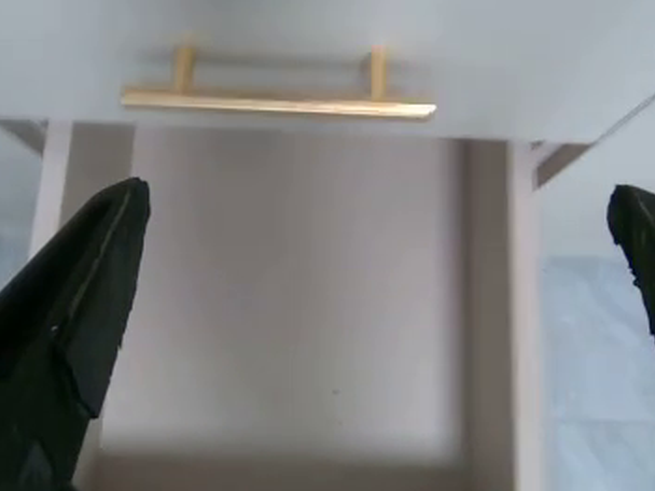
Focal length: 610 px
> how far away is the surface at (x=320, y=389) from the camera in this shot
54.9cm
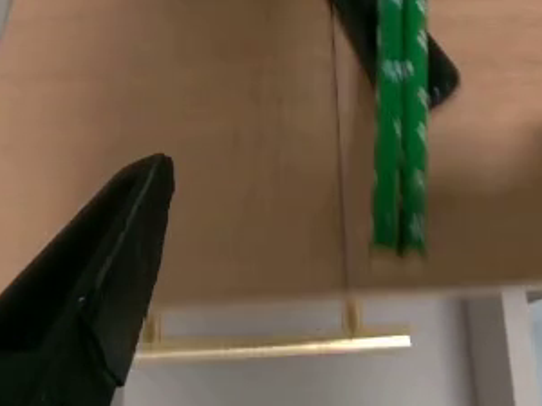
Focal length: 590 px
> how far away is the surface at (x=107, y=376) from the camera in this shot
9.7cm
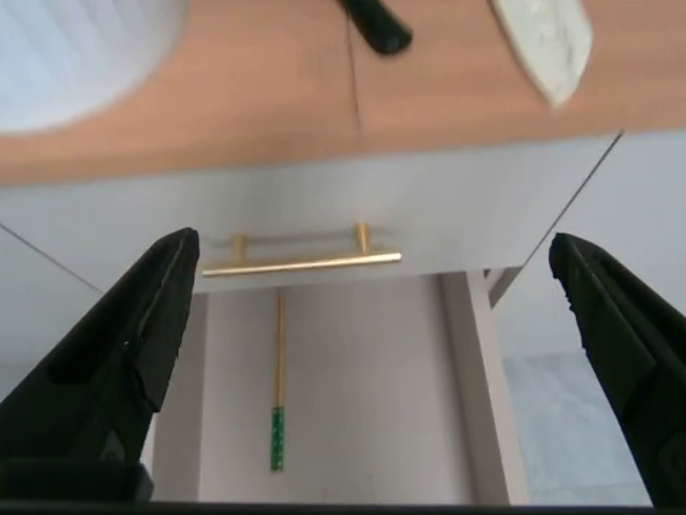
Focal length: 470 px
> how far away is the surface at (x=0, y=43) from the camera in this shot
20.1cm
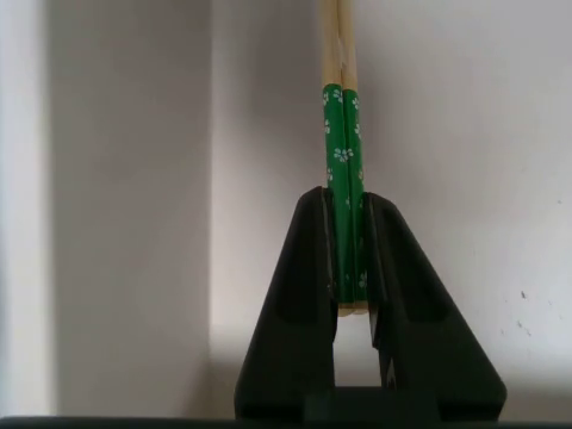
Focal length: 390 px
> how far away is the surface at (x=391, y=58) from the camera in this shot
24.6cm
